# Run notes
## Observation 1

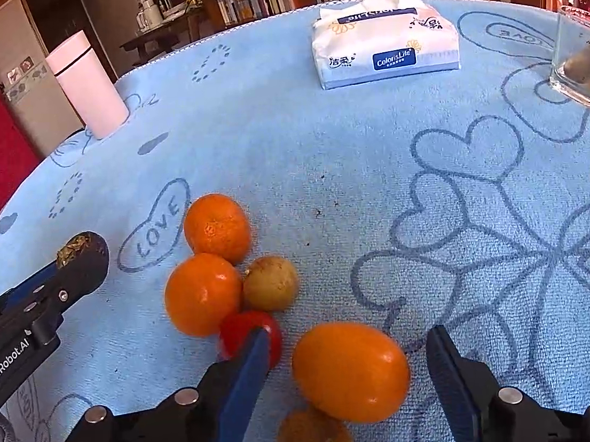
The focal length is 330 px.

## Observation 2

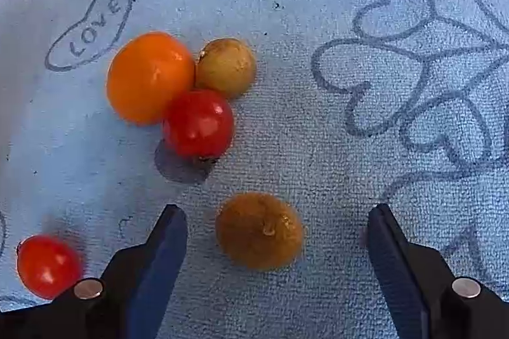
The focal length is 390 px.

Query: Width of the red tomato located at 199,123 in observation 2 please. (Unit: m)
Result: 0.028 m wide.
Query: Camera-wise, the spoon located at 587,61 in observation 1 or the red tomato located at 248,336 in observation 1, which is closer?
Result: The red tomato, I think.
